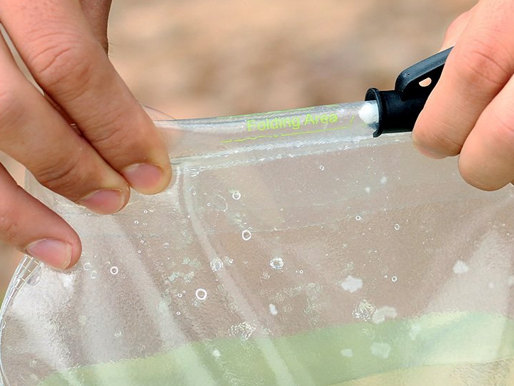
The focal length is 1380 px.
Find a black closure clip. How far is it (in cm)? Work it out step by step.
Position in the image: (407, 94)
Opposite edges: (373, 135), (449, 47)
Apparent span = sqrt((449 - 373)^2 + (135 - 47)^2) = 116 px
True span ≈ 3.5 cm
Distance = focal length * true span / apparent span = 1380 * 3.5 / 116 = 41.6 cm
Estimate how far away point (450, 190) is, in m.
0.446
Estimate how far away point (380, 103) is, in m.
0.416
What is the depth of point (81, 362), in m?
0.417
